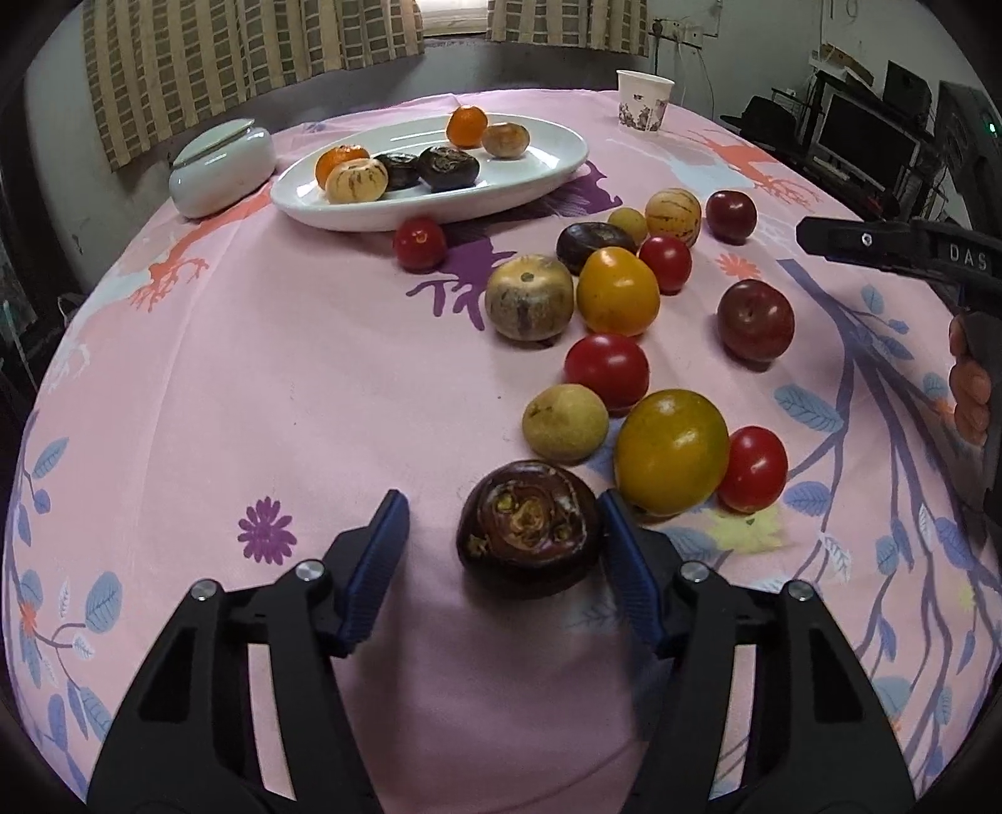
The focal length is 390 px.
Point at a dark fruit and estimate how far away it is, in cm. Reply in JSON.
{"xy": [530, 530], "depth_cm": 9.7}
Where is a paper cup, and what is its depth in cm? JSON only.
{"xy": [645, 94], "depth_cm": 32.3}
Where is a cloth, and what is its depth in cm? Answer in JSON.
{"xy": [255, 374], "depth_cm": 15.9}
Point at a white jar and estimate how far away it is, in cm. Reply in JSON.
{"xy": [231, 159], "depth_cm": 27.1}
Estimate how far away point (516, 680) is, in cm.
8.8
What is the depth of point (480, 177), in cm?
26.9
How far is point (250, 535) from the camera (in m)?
0.114
